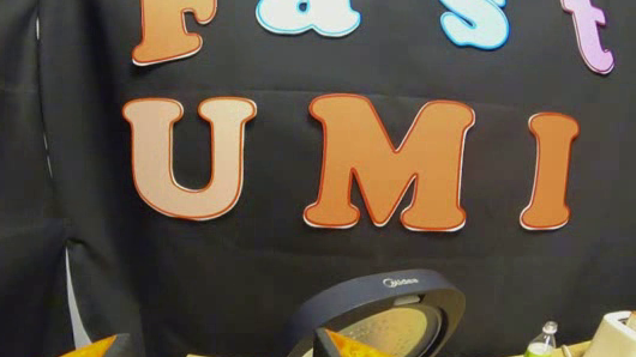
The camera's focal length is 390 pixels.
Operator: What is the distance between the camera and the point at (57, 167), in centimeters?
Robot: Roughly 83.4 centimeters.
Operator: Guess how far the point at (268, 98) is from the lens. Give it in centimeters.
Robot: Estimated at 81.0 centimeters.
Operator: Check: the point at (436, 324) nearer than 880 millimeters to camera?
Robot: yes
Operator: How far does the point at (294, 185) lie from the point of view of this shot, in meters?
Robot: 0.830 meters from the camera.
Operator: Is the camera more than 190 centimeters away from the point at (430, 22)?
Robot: no
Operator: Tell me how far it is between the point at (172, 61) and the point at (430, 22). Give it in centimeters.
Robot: Somewhere around 61.9 centimeters.
